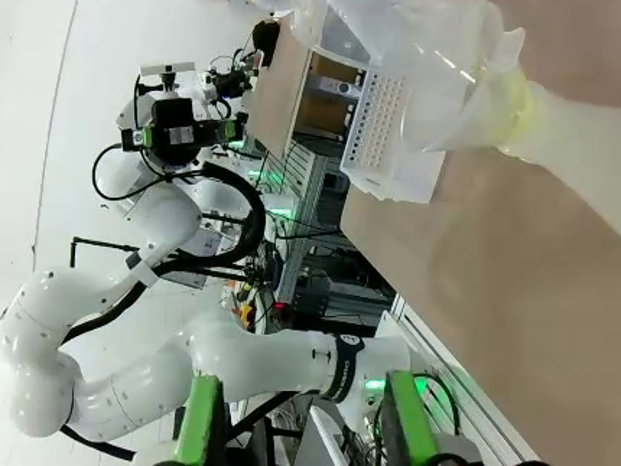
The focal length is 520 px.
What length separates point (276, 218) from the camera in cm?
220.7

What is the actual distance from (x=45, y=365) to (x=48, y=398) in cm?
5.6

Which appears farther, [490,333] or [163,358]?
[163,358]

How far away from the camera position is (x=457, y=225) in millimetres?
639

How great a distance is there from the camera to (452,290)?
62.3cm

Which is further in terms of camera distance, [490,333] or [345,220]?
[345,220]

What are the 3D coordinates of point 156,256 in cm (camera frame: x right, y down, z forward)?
(-25.0, 3.6, 82.6)

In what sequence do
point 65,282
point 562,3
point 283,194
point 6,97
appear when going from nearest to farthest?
1. point 562,3
2. point 65,282
3. point 283,194
4. point 6,97

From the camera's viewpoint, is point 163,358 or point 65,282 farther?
point 163,358

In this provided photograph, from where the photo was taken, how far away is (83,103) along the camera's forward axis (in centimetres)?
413.5

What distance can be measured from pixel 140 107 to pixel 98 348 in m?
3.70

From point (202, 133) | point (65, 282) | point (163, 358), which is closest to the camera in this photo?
point (202, 133)

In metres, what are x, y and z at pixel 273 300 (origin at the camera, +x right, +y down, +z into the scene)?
(-0.151, 0.280, 2.147)

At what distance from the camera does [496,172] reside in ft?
1.90

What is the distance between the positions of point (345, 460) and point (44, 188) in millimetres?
4156

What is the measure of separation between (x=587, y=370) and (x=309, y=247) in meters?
1.72

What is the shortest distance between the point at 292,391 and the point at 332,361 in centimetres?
9.1

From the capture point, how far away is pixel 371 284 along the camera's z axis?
92.18 inches

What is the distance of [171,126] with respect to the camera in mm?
654

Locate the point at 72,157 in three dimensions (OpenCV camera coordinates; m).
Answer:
(-2.073, -0.684, 4.244)

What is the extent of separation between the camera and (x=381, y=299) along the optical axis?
2281 millimetres

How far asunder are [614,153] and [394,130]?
58.7cm

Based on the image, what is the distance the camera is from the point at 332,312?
2242 millimetres
